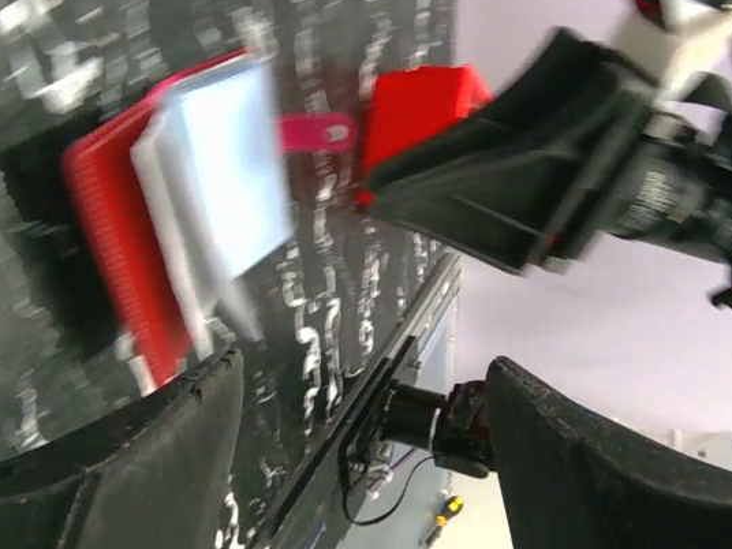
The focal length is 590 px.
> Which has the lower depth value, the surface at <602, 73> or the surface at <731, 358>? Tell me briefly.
It looks like the surface at <602, 73> is nearer.
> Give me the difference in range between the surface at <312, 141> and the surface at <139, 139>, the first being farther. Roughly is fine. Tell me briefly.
It's 14 cm deeper.
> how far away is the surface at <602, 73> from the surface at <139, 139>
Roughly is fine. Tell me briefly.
I get 19 cm.
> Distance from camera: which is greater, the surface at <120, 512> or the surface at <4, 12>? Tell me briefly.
It would be the surface at <4, 12>.
